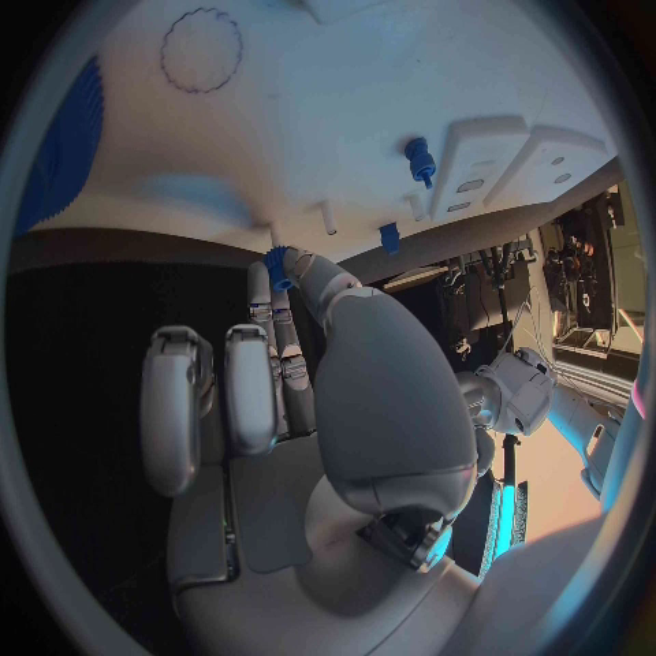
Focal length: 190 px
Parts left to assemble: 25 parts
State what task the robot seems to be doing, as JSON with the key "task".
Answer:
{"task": "placing a small blue gear onto a peg on a white board"}
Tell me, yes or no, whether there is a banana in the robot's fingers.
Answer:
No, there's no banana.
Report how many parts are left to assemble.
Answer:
There are 25 parts left to assemble.
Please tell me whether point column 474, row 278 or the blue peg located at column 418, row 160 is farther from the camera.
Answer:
point column 474, row 278
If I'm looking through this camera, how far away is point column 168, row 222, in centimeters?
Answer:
around 7.8 cm
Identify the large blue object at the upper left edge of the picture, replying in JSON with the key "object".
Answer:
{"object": "large blue gear"}
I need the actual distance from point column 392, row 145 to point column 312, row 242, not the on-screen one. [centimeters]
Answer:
around 11.6 cm
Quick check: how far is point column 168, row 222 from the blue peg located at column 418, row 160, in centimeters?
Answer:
around 14.2 cm
